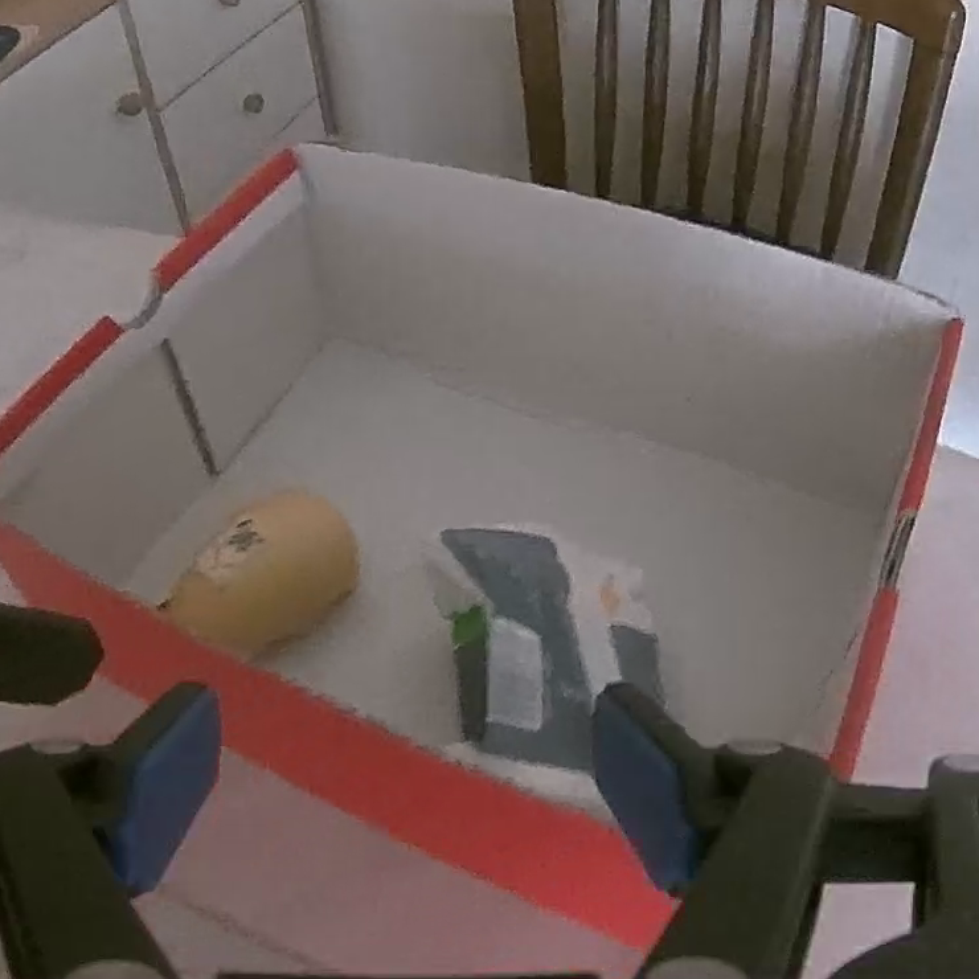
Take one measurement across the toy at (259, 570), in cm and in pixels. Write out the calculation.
True size ≈ 5.3 cm
Opposite edges: (217, 531), (321, 628)
Size in the image = √((321 − 217)² + (628 − 531)²) = 142 px
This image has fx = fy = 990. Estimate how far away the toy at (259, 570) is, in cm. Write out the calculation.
Distance from the camera = focal length × true size ÷ size in the image = 990 × 5.3 ÷ 142 = 37.0 cm
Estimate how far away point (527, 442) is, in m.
0.422
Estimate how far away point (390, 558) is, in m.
0.392
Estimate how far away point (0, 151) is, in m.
0.758
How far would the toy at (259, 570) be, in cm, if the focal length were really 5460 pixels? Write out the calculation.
Distance from the camera = focal length × true size ÷ size in the image = 5460 × 5.3 ÷ 142 = 203.8 cm
